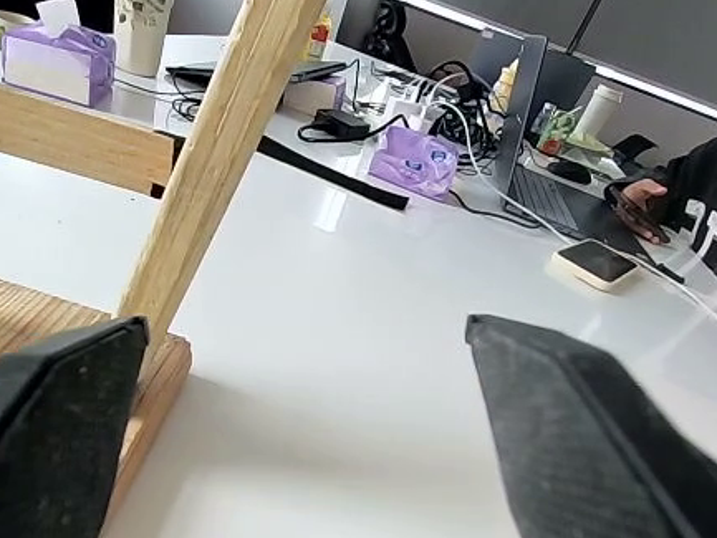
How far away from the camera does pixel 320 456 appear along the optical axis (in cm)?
26.5

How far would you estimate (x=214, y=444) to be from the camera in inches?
9.79

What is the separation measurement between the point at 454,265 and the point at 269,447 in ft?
1.08

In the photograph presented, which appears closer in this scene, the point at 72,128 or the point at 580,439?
the point at 580,439

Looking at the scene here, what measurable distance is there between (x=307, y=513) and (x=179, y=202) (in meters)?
0.16

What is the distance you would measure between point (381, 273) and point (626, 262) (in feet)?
1.37

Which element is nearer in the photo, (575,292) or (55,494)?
(55,494)

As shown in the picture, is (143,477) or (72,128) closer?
(72,128)

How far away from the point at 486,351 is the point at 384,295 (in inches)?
13.35

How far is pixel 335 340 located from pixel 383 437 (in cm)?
8.7

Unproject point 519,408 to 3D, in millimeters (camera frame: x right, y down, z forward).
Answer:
(26, 22, 81)

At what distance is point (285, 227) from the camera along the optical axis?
0.48 metres

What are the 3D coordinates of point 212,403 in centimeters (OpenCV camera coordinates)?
(-8.1, 7.5, 27.1)

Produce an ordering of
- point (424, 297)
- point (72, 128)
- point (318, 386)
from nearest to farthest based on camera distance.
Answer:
point (72, 128), point (318, 386), point (424, 297)

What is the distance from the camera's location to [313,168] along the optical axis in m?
0.64

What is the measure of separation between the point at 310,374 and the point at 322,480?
78 mm

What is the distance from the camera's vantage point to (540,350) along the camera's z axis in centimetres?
7.7

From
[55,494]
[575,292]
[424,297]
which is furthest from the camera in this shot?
[575,292]

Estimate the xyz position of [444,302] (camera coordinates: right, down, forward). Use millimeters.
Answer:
(77, 31, 460)

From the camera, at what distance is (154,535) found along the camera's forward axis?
200 mm

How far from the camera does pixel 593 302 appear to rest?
0.57 meters

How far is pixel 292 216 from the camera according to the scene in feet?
1.66

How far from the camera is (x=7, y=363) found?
0.07m
